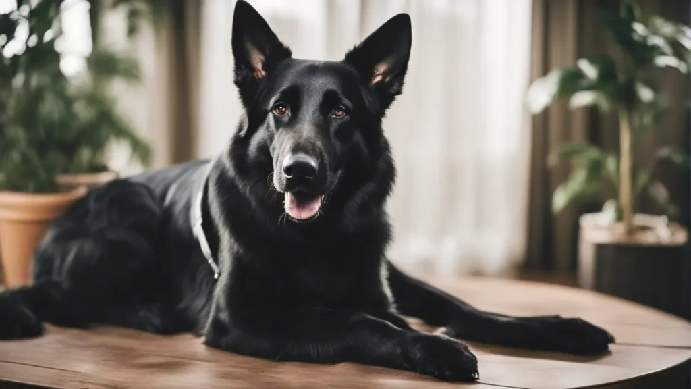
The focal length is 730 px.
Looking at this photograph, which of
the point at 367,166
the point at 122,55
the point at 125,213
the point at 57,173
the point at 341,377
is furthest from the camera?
the point at 122,55

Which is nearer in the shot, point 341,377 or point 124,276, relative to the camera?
point 341,377

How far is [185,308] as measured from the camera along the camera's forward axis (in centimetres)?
188

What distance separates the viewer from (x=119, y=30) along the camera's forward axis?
346 cm

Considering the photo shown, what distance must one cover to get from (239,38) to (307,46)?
7.12ft

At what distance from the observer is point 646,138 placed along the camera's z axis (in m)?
4.05

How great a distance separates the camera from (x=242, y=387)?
1373 mm

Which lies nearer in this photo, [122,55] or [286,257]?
[286,257]

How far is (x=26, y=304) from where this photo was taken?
6.10 ft

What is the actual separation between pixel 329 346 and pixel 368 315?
0.36 feet

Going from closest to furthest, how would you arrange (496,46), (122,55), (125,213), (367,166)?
1. (367,166)
2. (125,213)
3. (122,55)
4. (496,46)

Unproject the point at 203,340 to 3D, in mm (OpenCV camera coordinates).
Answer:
(-327, 335, 1689)

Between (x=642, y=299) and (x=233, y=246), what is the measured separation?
217cm

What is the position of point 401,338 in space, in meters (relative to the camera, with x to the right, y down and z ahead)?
(0.11, 0.29, 1.46)

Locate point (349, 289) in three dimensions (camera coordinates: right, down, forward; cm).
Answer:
(1, 22, 167)

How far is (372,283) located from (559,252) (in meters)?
2.79

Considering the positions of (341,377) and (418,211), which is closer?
(341,377)

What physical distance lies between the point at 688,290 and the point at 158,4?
9.05ft

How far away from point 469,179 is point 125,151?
1.89 metres

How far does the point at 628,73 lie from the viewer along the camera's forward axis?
10.6ft

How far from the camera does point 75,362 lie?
1.54 metres

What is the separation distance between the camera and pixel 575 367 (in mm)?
1508

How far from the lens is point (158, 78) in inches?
142
